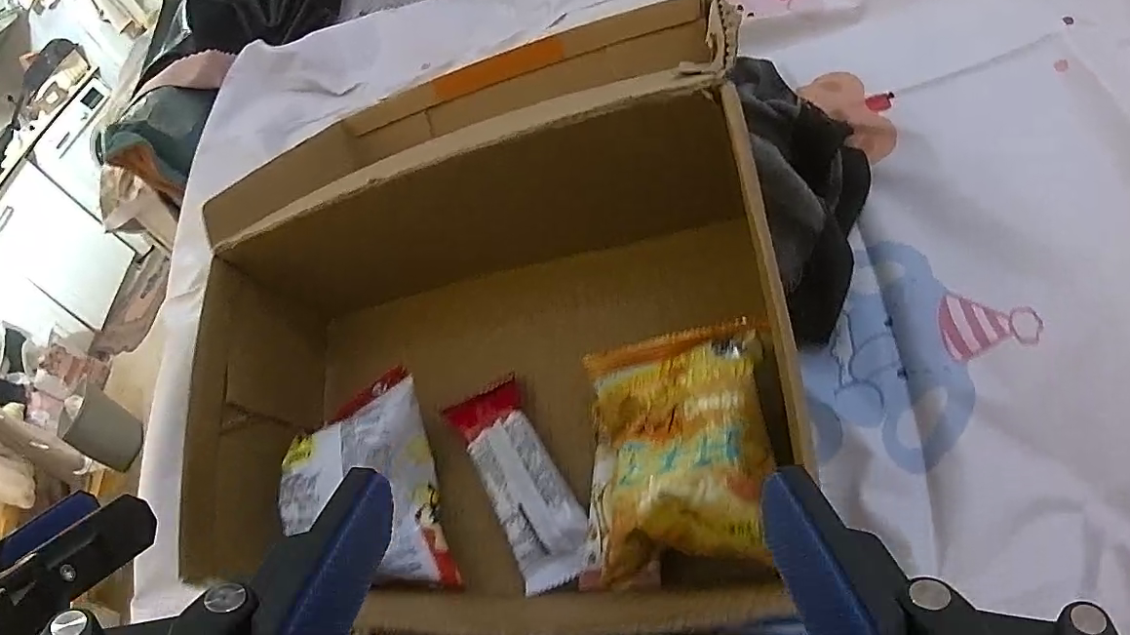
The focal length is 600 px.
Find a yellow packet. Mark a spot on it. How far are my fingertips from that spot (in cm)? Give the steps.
Where the fingertips would meet: pixel (581, 485), depth ≈ 12.9 cm
Yellow packet: pixel (684, 459), depth ≈ 20.1 cm
Ahead = object depth − fingertip depth = 20.1 − 12.9 = 7.2 cm
Right of the fingertips ≈ 3.6 cm
Down from the fingertips ≈ 1.2 cm
Total distance = √(ahead² + right² + down²) = √(7.2² + 3.6² + 1.2²) = 8.1 cm
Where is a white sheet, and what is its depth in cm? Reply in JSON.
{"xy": [1085, 428], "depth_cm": 18.1}
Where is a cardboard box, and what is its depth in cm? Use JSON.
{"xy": [560, 199], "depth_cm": 27.3}
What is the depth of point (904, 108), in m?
0.313
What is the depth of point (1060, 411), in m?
0.191
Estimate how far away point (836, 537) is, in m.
0.085
